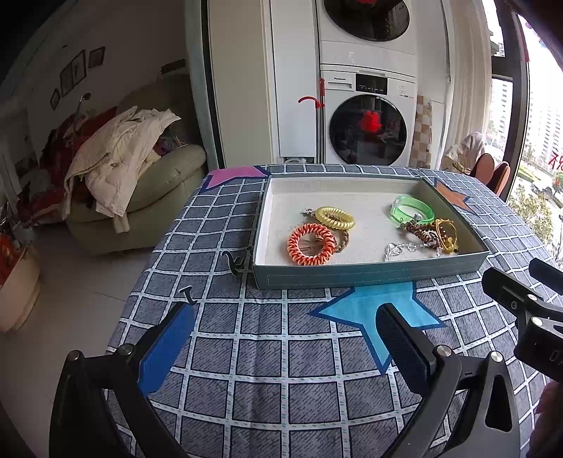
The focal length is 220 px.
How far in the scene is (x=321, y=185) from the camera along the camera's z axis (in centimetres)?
36.0

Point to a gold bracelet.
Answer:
[446,235]

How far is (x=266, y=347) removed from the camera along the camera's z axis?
167mm

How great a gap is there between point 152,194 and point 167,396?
0.865 metres

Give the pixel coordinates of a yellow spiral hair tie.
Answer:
(335, 217)

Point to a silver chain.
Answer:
(405, 248)

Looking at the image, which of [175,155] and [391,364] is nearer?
[391,364]

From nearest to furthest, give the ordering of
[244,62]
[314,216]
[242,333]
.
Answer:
[242,333] < [314,216] < [244,62]

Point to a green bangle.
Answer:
[412, 209]

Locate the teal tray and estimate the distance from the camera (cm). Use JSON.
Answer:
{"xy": [369, 277], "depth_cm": 20.0}

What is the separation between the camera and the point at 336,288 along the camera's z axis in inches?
8.40

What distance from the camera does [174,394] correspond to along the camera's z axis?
133 mm

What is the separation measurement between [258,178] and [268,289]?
0.285 metres

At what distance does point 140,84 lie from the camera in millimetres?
1287

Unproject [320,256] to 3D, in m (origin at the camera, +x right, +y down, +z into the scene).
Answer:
(0.038, 0.016, 0.225)

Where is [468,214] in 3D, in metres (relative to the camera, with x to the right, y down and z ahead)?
(0.358, -0.052, 0.306)

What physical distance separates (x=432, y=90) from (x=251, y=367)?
1.730m

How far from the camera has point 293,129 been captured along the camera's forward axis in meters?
1.204

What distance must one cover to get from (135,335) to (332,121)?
1.298 m

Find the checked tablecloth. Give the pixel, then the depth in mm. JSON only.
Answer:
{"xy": [246, 352], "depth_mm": 164}

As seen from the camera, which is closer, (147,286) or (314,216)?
(147,286)

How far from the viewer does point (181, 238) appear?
295mm

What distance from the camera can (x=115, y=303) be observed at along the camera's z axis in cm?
83.5
